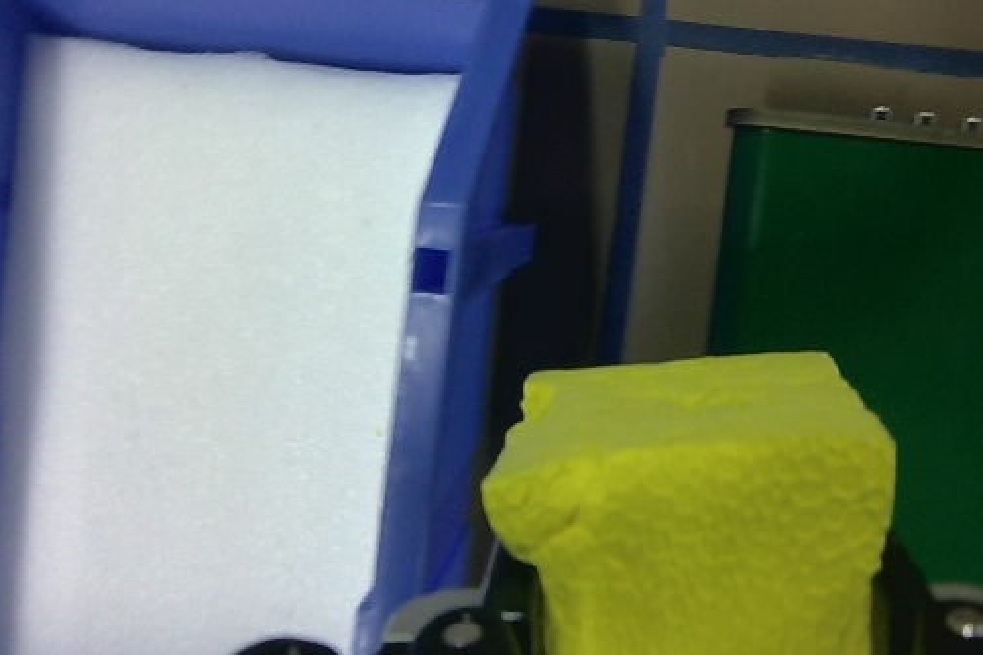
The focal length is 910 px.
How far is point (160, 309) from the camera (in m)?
0.322
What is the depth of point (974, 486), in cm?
27.4
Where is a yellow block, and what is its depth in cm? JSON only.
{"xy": [696, 506], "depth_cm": 12.4}
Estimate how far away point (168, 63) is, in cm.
31.8
